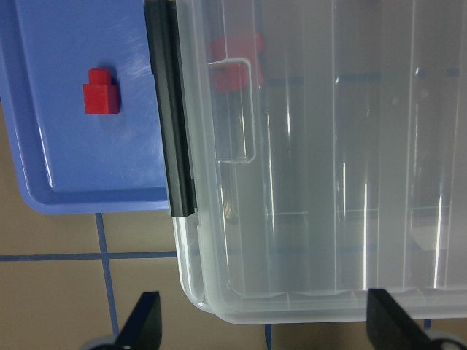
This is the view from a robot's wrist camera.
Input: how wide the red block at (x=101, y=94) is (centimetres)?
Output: 4.1 cm
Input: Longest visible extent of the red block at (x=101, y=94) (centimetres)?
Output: 5.8 cm
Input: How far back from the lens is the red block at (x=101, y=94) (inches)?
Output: 16.5 in
